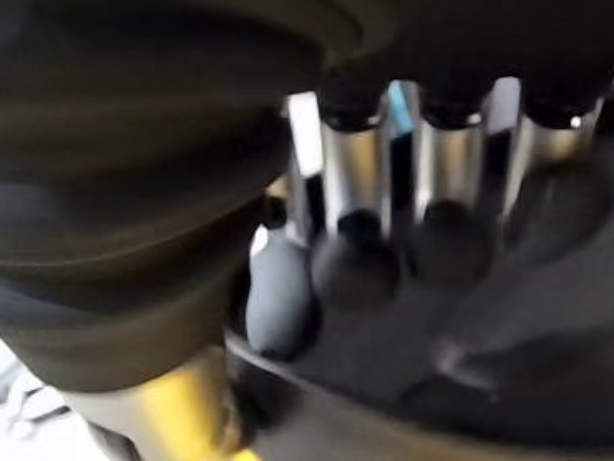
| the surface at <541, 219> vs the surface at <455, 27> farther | The surface at <541, 219> |
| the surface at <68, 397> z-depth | 8.4 cm |
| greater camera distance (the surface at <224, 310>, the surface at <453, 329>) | The surface at <453, 329> |
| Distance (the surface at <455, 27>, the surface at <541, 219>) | 4.2 cm |
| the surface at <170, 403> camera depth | 8.5 cm |
